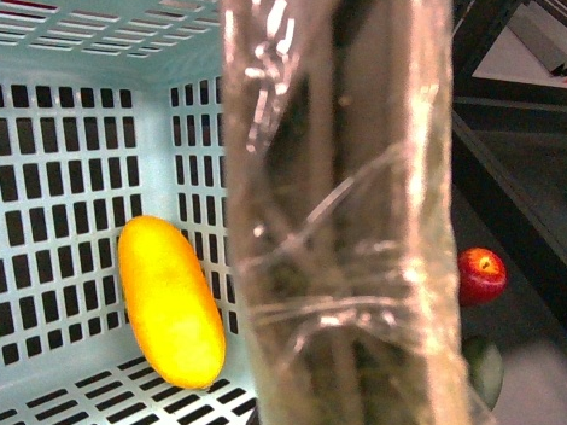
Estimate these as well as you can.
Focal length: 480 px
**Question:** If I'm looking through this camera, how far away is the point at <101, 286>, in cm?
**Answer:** ~34.0 centimeters.

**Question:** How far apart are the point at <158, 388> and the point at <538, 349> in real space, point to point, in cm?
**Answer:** ~61.9 centimeters.

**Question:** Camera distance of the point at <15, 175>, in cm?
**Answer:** ~29.4 centimeters.

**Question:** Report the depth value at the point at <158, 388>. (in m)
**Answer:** ~0.301 meters.

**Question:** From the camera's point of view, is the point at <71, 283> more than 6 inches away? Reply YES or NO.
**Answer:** YES.

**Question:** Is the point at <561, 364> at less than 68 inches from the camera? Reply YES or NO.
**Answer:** YES.

